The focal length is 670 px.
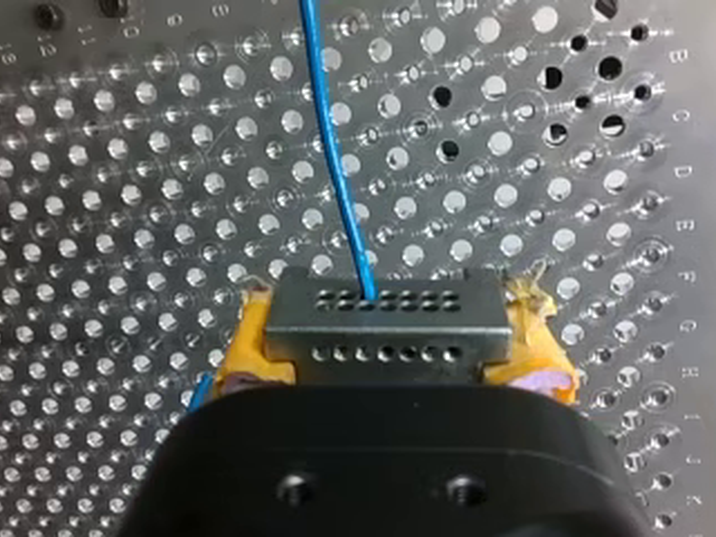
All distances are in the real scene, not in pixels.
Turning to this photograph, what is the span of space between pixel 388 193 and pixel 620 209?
97 millimetres

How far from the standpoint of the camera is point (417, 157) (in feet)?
0.936

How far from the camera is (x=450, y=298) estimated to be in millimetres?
128

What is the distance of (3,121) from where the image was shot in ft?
1.092

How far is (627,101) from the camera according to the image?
0.258m

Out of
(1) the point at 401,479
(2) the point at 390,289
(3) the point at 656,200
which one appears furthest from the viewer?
(3) the point at 656,200

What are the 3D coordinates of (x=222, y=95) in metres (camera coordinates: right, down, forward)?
(-0.059, -0.076, 0.301)

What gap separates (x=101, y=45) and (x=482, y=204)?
0.183 m

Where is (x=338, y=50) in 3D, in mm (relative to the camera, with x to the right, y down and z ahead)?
(-8, -90, 282)

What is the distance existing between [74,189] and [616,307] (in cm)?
25.7

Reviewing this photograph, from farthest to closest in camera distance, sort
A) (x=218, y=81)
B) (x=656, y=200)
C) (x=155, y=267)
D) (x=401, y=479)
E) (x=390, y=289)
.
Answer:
(x=155, y=267)
(x=218, y=81)
(x=656, y=200)
(x=390, y=289)
(x=401, y=479)

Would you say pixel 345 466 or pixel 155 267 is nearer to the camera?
pixel 345 466

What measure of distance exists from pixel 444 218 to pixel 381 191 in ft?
0.098

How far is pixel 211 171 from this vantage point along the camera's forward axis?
1.025ft

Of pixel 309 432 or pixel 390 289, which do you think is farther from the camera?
pixel 390 289

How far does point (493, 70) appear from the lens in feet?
0.879

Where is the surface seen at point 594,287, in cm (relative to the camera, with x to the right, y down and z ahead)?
(10.0, 0.8, 28.1)

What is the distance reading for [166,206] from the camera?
12.73 inches

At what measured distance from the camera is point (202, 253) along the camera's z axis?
0.325 m

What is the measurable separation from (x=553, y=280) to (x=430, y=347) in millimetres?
179

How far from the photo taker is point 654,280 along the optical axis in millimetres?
273

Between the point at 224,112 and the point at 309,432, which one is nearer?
the point at 309,432

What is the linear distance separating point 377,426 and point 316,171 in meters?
0.225
